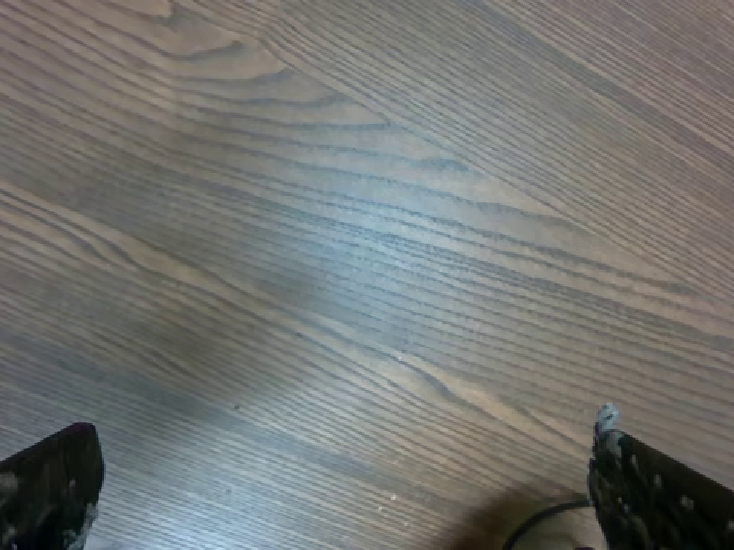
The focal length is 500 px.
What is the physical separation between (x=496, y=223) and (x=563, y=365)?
0.10 meters

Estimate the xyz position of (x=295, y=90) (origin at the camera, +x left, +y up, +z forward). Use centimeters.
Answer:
(4.0, 10.3, 27.7)

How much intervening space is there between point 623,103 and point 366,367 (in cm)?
23.7

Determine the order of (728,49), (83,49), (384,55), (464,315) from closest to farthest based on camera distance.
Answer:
(83,49)
(384,55)
(464,315)
(728,49)

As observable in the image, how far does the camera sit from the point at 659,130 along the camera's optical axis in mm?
332

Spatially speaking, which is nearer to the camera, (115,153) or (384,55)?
(115,153)

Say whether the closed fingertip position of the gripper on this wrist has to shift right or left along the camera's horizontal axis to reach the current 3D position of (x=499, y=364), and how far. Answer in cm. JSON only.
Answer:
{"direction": "right", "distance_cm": 8.7}

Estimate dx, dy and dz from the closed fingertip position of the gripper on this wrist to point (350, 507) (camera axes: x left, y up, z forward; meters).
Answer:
(0.006, -0.109, 0.207)

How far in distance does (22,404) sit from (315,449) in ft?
0.53

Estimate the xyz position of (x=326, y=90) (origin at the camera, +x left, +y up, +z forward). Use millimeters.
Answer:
(23, 104, 281)

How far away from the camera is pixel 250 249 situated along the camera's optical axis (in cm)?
27.7

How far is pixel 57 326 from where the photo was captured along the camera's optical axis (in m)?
0.26

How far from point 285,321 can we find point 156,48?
163mm

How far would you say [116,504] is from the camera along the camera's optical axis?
271 mm

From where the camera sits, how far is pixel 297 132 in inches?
10.99

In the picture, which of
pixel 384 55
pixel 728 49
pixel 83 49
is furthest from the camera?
pixel 728 49

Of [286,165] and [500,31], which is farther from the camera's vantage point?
[500,31]

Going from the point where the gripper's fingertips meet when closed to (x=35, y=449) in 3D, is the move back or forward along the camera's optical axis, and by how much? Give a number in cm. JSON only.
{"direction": "back", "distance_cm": 1.9}

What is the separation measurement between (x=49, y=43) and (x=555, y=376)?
350 millimetres

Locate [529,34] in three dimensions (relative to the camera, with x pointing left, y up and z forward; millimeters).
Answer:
(-100, 148, 306)

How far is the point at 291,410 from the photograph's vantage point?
28.9 centimetres

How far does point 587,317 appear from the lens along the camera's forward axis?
0.33 m

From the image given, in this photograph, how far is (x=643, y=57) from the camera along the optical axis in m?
0.33

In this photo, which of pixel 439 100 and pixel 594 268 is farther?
pixel 594 268

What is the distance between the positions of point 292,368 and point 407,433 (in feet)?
0.27

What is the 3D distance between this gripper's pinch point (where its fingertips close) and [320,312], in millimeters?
196

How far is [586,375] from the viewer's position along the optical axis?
33.2cm
